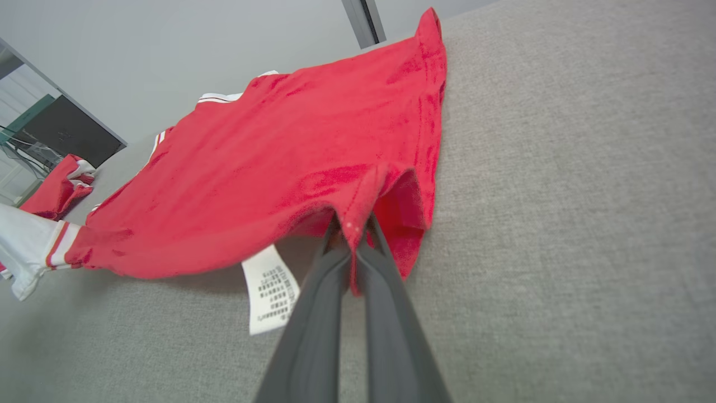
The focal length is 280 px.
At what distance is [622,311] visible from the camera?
0.103m

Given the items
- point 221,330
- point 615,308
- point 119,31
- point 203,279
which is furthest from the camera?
point 119,31

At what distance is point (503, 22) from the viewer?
0.260m

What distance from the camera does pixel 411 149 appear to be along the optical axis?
0.598 feet

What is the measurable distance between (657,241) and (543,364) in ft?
0.238

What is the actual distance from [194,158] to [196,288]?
18.2cm

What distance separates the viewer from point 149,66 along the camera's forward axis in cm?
75.0

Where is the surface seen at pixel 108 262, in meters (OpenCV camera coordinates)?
(-0.217, 0.057, 0.233)

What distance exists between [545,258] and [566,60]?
0.157m

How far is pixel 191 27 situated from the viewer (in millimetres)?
653

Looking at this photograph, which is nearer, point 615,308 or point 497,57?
point 615,308

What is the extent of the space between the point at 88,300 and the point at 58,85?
3.417 ft

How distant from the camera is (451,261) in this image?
0.139 metres

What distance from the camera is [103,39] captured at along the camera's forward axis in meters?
0.702

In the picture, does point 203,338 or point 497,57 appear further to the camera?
point 497,57

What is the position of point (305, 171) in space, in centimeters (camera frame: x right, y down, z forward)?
(-4.0, -2.0, 21.2)

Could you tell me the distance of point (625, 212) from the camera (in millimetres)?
122

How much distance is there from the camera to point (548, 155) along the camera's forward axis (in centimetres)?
15.1

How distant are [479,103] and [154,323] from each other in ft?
0.943

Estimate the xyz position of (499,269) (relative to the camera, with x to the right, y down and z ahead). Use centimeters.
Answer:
(6.7, 3.4, 12.8)

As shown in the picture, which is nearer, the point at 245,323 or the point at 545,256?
the point at 545,256

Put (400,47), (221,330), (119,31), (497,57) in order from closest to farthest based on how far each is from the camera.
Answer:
1. (221,330)
2. (497,57)
3. (400,47)
4. (119,31)

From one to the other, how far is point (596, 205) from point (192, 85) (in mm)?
940
